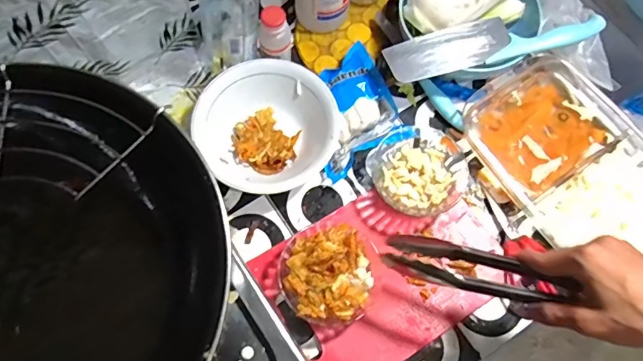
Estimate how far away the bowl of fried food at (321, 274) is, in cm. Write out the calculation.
Endpoints: (330, 226), (330, 327)
True span ≈ 11.0 cm
Apparent span = 327 − 226 = 101 px
Focal length ≈ 460 px
Distance from the camera = focal length × true span / apparent span = 460 × 11.0 / 101 = 50.1 cm
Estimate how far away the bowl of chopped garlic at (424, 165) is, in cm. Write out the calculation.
Endpoints: (366, 171), (468, 171)
True span ≈ 12.3 cm
Apparent span = 468 − 366 = 102 px
Distance from the camera = focal length × true span / apparent span = 460 × 12.3 / 102 = 55.5 cm
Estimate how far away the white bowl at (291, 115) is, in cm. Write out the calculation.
Endpoints: (190, 125), (341, 125)
True span ≈ 18.5 cm
Apparent span = 341 − 190 = 151 px
Distance from the camera = focal length × true span / apparent span = 460 × 18.5 / 151 = 56.4 cm
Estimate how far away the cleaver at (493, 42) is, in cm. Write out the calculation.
Endpoints: (389, 66), (598, 15)
True span ≈ 25.8 cm
Apparent span = √((598 − 389)² + (66 − 15)²) = 215 px
Distance from the camera = focal length × true span / apparent span = 460 × 25.8 / 215 = 55.2 cm
